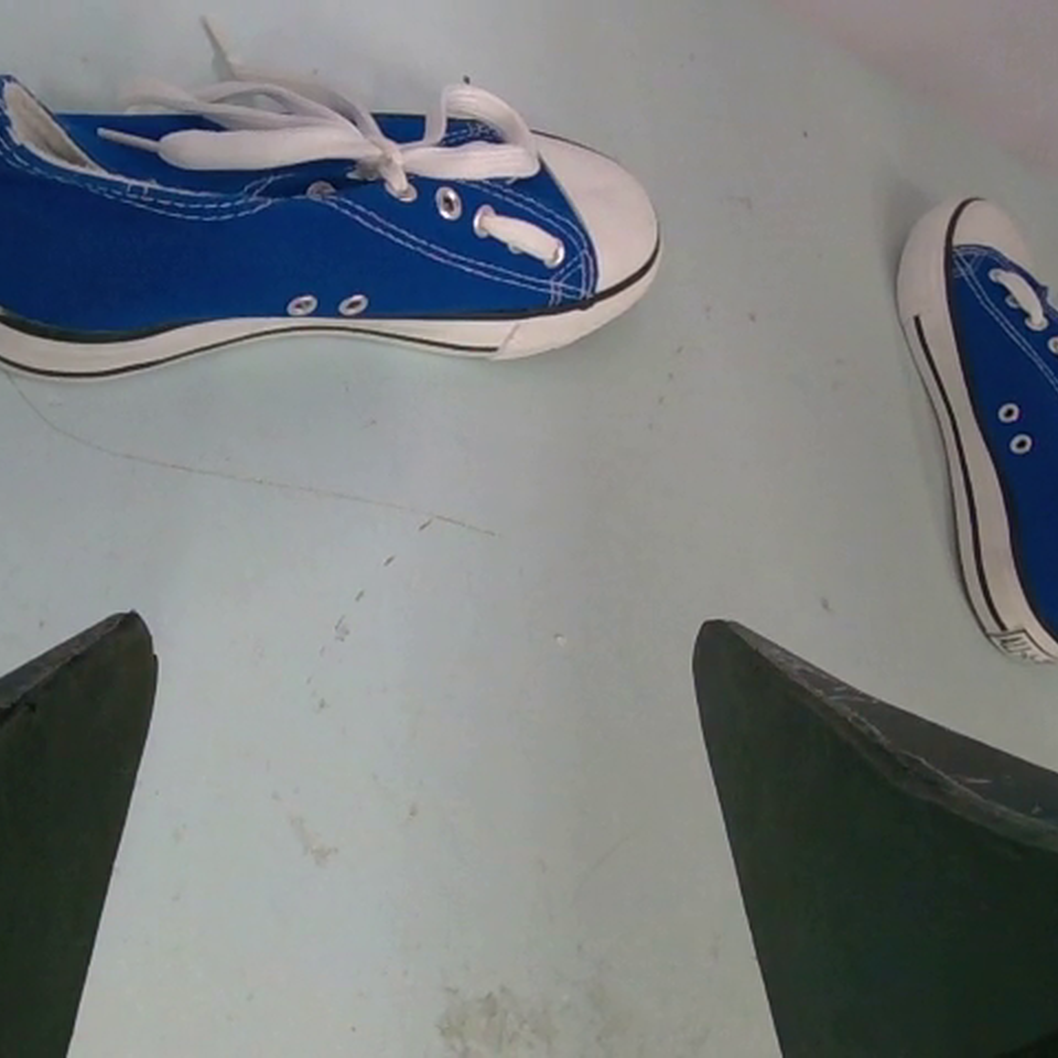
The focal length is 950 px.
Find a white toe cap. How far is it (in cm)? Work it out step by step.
Location: (600, 188)
Edge pixels: (583, 147), (634, 274)
Span in the image = √((634 - 583)² + (274 - 147)²) = 137 px
Real span ≈ 5.1 cm
Distance = focal length · real span / span in the image = 950 · 5.1 / 137 = 35.4 cm
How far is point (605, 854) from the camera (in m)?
0.29
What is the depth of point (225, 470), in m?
0.28
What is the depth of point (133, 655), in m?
0.14
